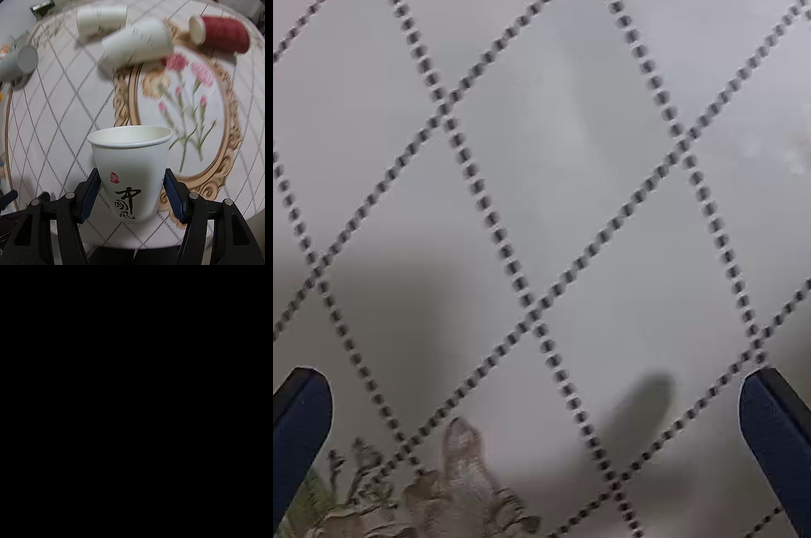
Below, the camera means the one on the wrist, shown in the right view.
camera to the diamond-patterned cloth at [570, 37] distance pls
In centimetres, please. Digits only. 13.0
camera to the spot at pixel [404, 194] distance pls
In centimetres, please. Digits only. 14.0
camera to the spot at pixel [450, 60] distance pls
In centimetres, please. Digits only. 13.3
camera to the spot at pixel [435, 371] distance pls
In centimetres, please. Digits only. 14.8
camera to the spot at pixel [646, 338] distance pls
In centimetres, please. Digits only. 14.3
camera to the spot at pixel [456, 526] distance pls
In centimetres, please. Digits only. 15.8
